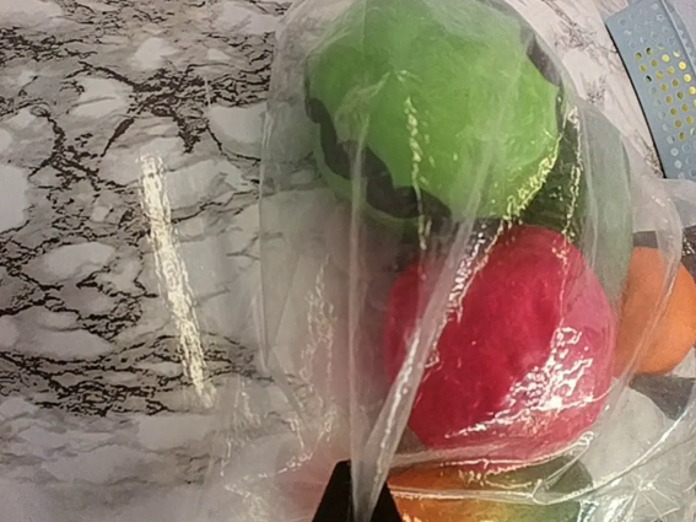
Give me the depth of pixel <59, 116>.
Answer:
I'd estimate 9.9 centimeters.
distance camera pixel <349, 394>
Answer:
Maybe 12.1 centimeters.
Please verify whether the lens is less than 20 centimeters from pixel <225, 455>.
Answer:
Yes
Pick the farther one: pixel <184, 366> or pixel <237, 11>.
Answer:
Pixel <237, 11> is further.
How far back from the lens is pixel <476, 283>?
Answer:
I'd say 10.1 centimeters.
